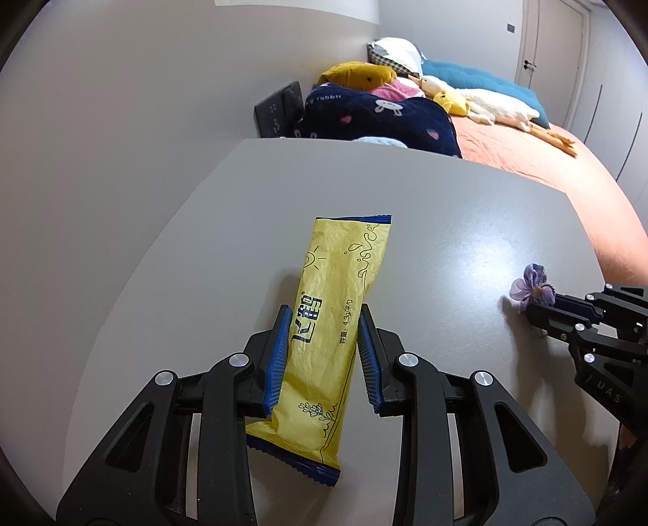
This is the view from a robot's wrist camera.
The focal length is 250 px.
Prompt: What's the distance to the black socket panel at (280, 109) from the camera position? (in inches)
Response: About 15.2 in.

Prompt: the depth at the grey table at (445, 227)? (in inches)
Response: About 7.8 in.

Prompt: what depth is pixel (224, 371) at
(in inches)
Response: About 2.7 in.

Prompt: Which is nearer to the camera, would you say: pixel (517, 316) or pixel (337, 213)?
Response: Pixel (517, 316).

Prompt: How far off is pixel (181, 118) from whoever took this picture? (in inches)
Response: About 8.1 in.

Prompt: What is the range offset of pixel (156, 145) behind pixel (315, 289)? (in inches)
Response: About 2.8 in.

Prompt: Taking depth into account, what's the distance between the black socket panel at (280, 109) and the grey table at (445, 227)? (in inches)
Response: About 14.0 in.

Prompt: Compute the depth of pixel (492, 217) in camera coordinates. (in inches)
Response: About 8.0 in.

